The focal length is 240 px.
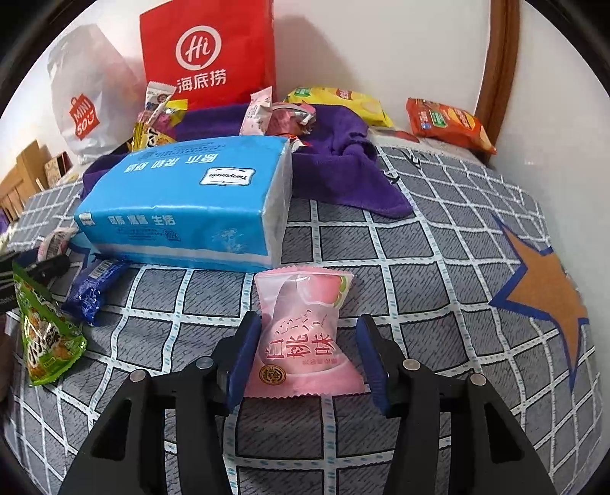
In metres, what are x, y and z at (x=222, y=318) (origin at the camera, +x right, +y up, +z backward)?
(-0.049, -0.033, -0.123)

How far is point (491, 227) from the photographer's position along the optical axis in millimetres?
181

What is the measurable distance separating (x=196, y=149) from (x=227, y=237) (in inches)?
2.87

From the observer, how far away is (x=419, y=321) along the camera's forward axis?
12.2cm

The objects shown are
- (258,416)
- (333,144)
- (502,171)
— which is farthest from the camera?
(502,171)

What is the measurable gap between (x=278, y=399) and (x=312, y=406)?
1.6cm

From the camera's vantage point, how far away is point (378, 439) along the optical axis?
3.12 inches

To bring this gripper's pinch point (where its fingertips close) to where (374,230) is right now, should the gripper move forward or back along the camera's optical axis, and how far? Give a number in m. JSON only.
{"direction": "forward", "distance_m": 0.041}

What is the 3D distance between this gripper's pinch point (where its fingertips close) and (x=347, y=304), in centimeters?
2.3

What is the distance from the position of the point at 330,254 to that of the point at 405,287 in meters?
0.053

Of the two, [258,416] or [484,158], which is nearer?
[258,416]

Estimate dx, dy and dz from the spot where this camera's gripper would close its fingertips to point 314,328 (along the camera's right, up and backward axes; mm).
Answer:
(1, 7, 30)

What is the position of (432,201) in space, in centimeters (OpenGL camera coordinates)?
(11.7, 5.5, -19.8)

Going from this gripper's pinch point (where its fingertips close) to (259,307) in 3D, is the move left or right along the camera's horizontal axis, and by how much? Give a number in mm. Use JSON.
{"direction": "left", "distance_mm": 29}

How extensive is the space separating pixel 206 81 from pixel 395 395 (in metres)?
0.442

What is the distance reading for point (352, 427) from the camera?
3.30 inches

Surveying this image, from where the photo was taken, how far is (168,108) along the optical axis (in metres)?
0.224

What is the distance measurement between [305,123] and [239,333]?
0.807ft

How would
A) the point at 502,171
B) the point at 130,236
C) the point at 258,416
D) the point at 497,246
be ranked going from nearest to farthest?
the point at 258,416 < the point at 130,236 < the point at 497,246 < the point at 502,171

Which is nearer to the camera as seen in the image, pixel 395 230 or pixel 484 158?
pixel 395 230

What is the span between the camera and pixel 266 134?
0.249 m

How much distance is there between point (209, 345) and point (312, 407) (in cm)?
6.2

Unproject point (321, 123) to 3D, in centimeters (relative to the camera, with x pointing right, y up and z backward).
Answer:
(1.7, 19.9, -30.2)

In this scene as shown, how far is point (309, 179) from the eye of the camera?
180mm

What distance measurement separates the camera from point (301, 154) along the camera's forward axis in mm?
169

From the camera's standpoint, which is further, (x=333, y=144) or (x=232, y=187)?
(x=333, y=144)

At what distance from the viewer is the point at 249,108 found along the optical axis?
231 millimetres
